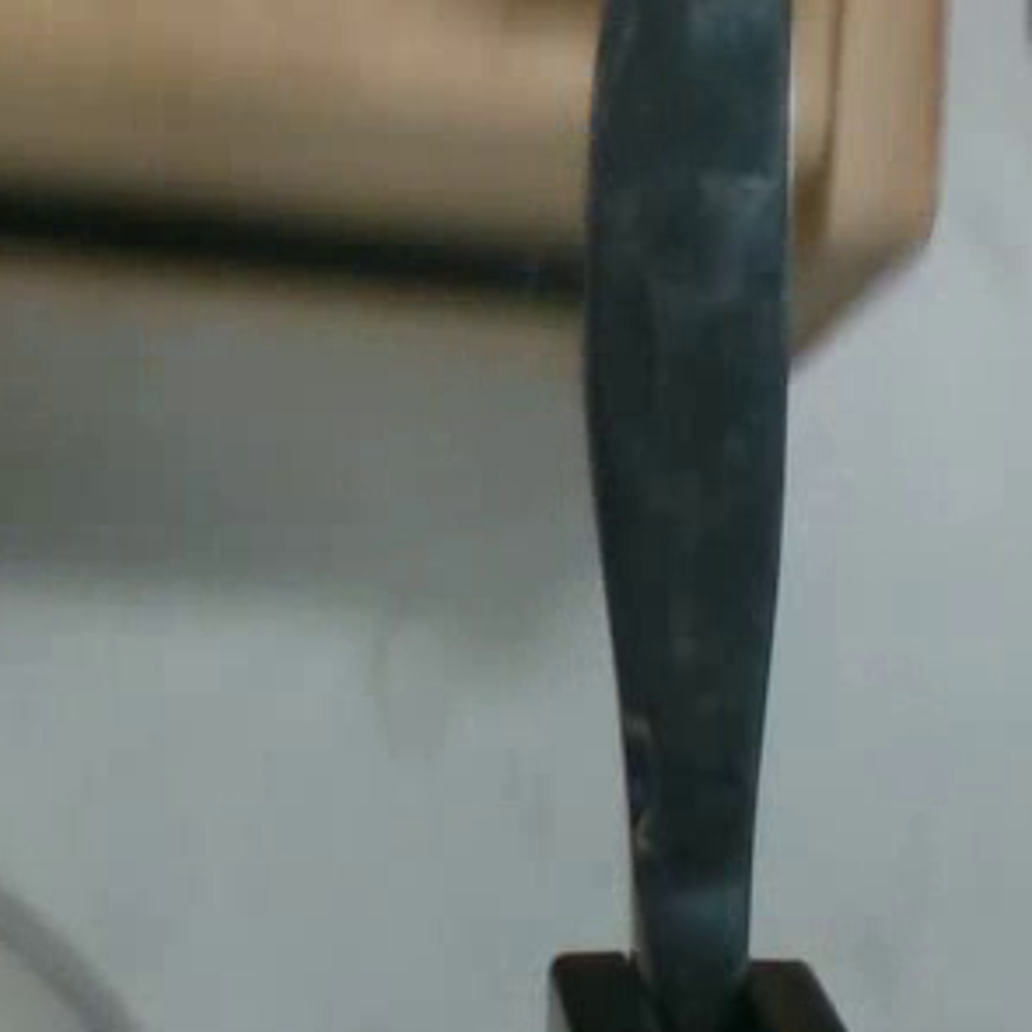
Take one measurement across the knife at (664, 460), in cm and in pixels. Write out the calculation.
True size ≈ 1.5 cm
Opposite edges: (589, 460), (785, 460)
Apparent size = 785 - 589 = 196 px
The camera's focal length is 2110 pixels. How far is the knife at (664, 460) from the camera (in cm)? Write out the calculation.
Distance from the camera = focal length · true size / apparent size = 2110 · 1.5 / 196 = 16.1 cm
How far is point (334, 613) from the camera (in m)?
0.411
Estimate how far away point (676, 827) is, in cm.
17.1
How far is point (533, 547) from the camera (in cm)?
41.8
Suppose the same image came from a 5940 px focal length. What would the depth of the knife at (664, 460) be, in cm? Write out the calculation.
Distance from the camera = focal length · true size / apparent size = 5940 · 1.5 / 196 = 45.5 cm
